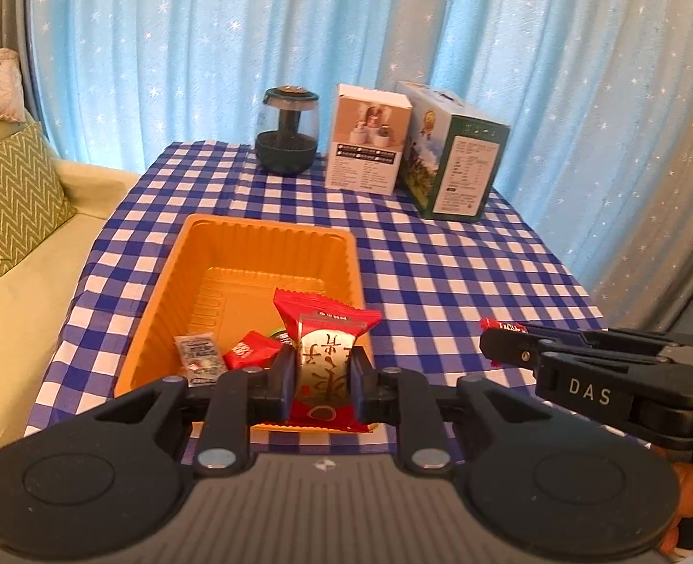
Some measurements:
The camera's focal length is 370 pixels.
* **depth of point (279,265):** 47 cm
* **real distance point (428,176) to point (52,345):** 91 cm
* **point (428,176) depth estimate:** 63 cm
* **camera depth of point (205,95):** 89 cm
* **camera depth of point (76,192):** 96 cm
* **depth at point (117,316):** 37 cm
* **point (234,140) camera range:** 97 cm
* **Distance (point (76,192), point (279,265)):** 99 cm
